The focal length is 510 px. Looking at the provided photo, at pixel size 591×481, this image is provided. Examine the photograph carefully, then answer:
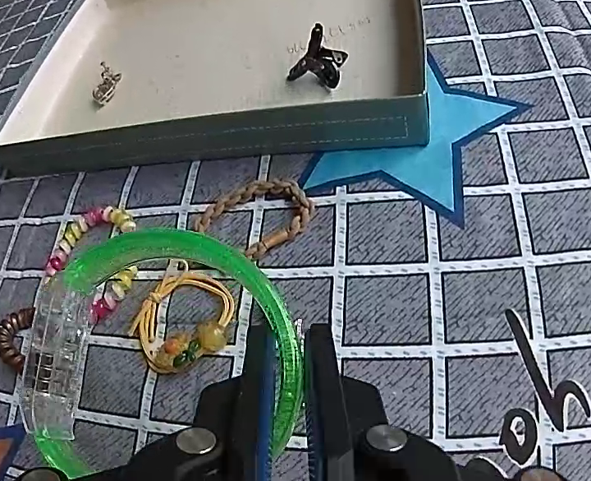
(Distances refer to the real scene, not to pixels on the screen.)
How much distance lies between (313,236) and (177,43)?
211 mm

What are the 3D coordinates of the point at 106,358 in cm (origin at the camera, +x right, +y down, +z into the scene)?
(-9.5, 6.0, 23.8)

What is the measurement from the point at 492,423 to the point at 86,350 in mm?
196

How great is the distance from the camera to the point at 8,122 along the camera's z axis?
0.325 metres

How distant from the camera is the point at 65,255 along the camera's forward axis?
0.913ft

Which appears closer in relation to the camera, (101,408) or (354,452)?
(354,452)

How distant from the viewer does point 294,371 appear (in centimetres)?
11.8

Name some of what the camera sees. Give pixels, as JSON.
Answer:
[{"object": "green bangle", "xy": [167, 248]}]

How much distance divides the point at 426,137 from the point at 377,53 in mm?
80

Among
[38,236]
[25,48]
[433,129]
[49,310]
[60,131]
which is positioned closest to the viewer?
[49,310]

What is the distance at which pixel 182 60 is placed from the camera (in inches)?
13.61

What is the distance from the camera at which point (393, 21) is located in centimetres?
31.0

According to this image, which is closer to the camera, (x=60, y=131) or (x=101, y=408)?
(x=101, y=408)

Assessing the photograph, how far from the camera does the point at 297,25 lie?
333 mm

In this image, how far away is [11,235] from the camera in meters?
0.305

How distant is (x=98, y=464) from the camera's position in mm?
211

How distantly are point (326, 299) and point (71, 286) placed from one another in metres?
0.123

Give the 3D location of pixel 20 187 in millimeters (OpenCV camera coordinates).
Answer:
(-200, -37, 329)
